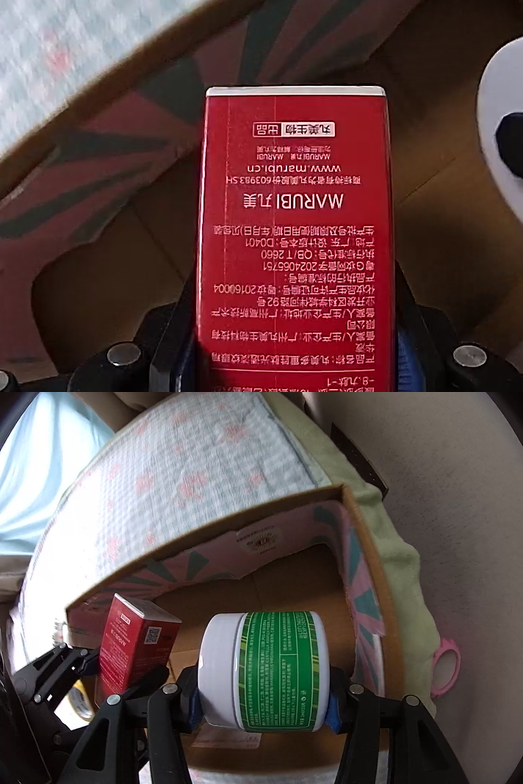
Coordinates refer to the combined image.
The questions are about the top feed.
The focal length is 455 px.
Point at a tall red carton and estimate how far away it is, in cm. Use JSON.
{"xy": [295, 295], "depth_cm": 8.6}
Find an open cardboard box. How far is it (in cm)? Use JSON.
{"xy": [182, 119], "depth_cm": 15.3}
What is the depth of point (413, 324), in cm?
8.6
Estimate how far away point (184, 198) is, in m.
0.196
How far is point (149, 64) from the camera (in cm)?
11.2
